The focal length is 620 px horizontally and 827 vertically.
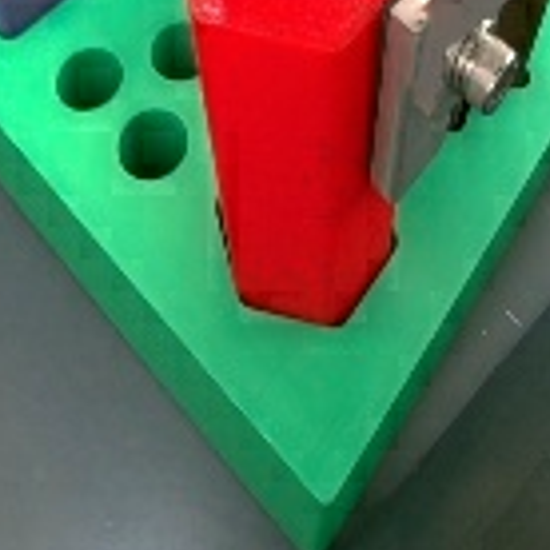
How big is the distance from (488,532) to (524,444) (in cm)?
2.5

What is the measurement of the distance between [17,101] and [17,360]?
0.220 feet

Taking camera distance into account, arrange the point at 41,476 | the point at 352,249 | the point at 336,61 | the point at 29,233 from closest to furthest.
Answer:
the point at 336,61 → the point at 352,249 → the point at 41,476 → the point at 29,233

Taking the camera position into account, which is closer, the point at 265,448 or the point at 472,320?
the point at 265,448

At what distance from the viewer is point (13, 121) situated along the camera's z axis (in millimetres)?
201

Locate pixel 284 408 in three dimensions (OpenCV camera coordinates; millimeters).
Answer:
(3, 26, 165)

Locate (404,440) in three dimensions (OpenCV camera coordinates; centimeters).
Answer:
(4.3, 4.0, 20.7)

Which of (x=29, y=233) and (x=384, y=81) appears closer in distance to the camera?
(x=384, y=81)

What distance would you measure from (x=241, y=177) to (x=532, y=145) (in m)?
0.115

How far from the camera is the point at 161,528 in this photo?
0.198 m

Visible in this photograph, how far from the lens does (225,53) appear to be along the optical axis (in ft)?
0.374

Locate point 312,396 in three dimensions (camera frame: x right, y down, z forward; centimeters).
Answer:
(1.0, 2.4, 16.6)

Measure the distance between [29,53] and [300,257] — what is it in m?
0.122

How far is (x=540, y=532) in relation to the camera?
15.3 cm

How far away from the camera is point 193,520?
0.199 metres

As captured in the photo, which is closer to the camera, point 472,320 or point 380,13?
point 380,13

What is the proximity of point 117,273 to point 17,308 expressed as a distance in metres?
0.064

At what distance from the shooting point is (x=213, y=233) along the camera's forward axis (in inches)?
7.26

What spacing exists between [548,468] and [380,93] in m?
0.093

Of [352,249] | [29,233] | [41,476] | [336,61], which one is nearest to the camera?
[336,61]

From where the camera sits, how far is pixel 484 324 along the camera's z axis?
224 mm

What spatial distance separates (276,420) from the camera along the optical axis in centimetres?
16.3

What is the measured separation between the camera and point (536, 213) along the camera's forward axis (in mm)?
242
